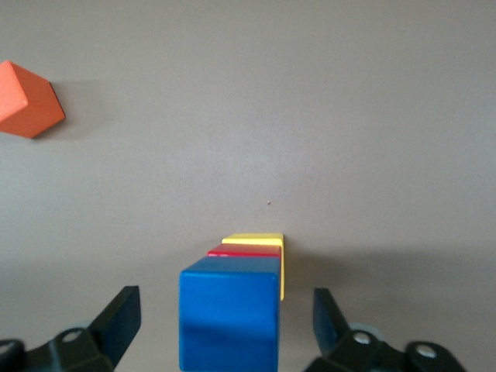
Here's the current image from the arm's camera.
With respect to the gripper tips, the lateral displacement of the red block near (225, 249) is 0.5 cm left.
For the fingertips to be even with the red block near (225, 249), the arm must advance 3.7 cm.
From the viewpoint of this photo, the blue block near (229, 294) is 13.5 cm away.
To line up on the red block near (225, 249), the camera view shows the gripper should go up.
